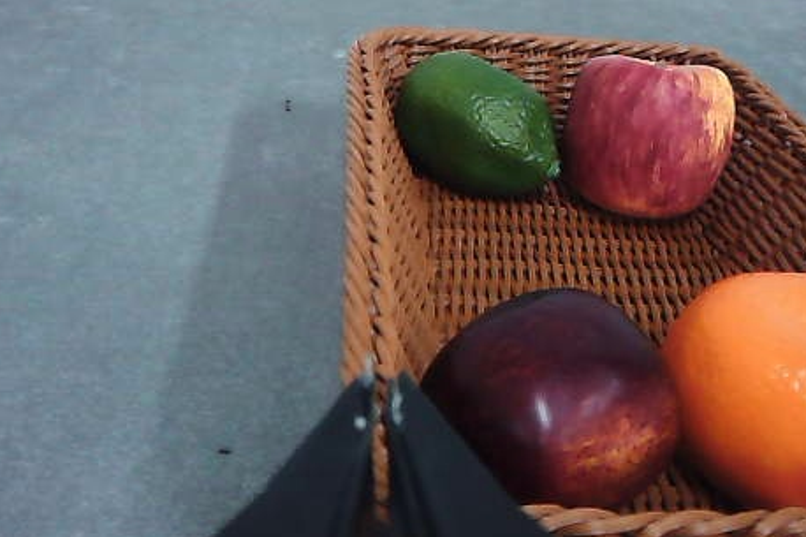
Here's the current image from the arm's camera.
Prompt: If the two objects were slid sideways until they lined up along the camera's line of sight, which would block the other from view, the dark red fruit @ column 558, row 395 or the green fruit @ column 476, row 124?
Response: The dark red fruit

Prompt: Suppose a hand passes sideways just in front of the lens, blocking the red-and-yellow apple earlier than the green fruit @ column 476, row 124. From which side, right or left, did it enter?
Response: Right

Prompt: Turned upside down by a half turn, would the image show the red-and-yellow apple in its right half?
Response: No

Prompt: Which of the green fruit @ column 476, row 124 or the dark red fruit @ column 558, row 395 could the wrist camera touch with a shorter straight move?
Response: The dark red fruit

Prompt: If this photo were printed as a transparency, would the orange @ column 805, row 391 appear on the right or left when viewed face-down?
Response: Left

